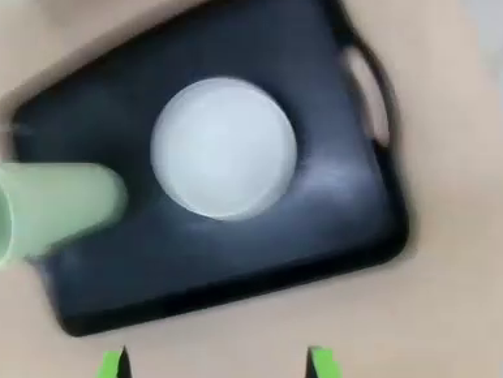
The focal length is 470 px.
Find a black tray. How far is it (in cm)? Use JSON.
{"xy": [312, 250], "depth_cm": 42.1}
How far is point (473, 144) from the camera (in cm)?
35.5
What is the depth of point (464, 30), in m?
0.34
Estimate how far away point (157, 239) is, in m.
0.48
